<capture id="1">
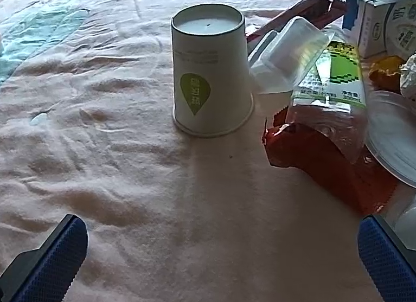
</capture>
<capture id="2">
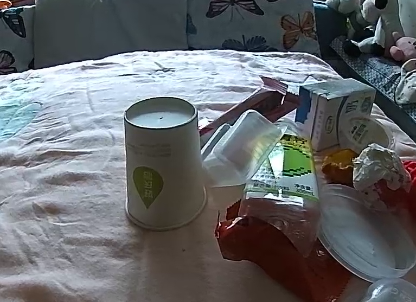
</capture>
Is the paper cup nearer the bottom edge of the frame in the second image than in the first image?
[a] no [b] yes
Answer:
b
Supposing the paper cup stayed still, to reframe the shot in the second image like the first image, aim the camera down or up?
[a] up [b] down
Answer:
b
